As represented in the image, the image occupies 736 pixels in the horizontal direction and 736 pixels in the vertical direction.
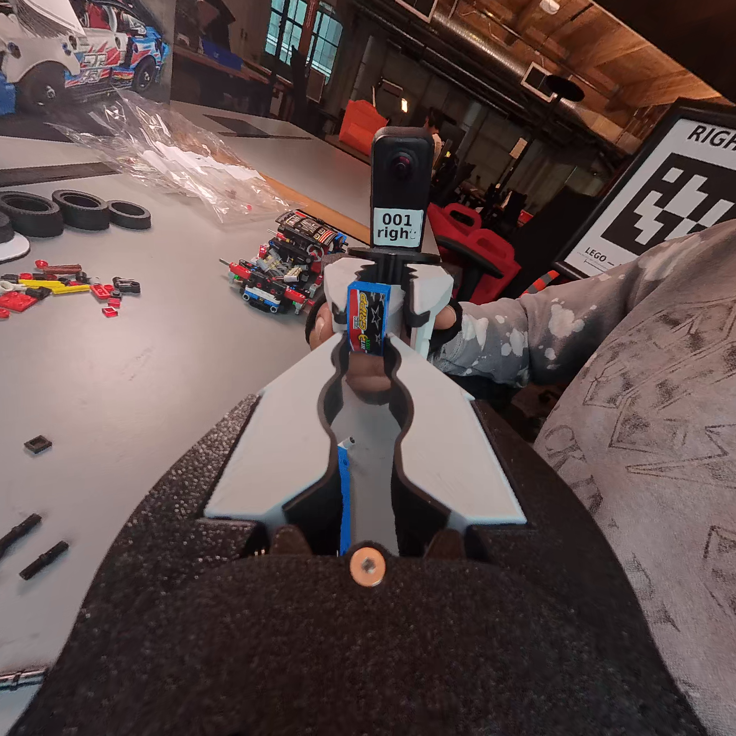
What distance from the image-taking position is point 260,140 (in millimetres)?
899

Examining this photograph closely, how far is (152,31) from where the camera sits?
0.46m

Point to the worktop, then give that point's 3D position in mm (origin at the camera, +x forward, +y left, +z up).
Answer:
(119,378), at (220, 177, -8)

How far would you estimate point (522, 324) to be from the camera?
40.5 cm

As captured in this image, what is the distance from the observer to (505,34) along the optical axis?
472.2cm

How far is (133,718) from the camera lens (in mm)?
37

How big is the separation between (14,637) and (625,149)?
720.2 cm

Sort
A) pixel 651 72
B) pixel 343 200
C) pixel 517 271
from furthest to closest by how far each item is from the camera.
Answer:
1. pixel 651 72
2. pixel 517 271
3. pixel 343 200

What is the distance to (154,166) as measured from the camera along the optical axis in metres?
0.45

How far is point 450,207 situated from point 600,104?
5.81 meters

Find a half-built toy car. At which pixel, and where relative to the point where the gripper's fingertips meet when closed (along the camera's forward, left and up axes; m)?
(285,271), offset (0.221, 0.100, 0.103)

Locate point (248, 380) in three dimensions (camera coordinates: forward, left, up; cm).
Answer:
(26.8, 10.4, -1.0)

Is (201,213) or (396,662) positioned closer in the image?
(396,662)

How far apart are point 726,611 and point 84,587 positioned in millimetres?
297

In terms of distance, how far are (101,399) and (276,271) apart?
0.720 feet

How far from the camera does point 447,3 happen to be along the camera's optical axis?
181.21 inches

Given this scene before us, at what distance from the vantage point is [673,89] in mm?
4032

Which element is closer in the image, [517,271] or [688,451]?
[688,451]

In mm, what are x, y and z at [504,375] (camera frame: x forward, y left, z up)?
(419, -185, -11)
